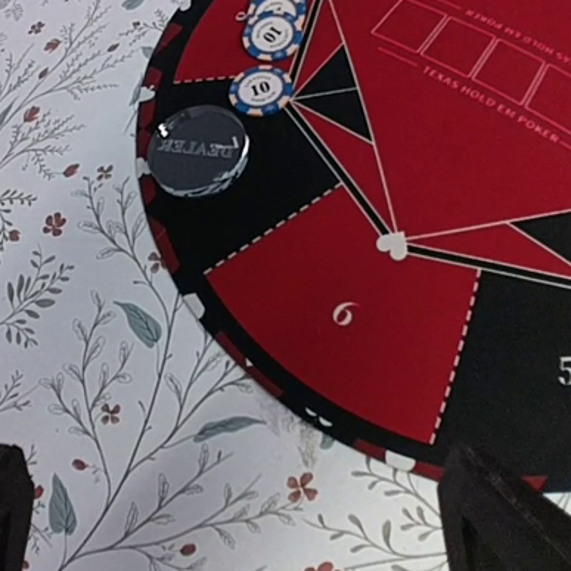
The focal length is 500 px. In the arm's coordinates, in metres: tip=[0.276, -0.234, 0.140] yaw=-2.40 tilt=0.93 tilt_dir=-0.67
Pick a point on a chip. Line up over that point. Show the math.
Chip: at (261, 90)
Going straight down, the gripper lands at: (296, 467)
Error right in the image ≈ -0.010 m
Error up in the image ≈ 0.215 m
Image right, in the arm's axes = (cos(yaw), sin(yaw)) = (cos(-2.40), sin(-2.40)) = (-0.737, -0.675)
Image up, in the arm's axes = (-sin(yaw), cos(yaw)) = (0.675, -0.737)
Move = error right · image right + error up · image up = -0.010 · (-0.737, -0.675) + 0.215 · (0.675, -0.737) = (0.152, -0.152) m
Target = tip + move = (0.276, -0.234) + (0.152, -0.152) = (0.428, -0.386) m
Distance to move = √(0.152² + (-0.152)²) = 0.215 m
Lined up to begin with (within 0.02 m)? 0.215 ≥ 0.02, so no
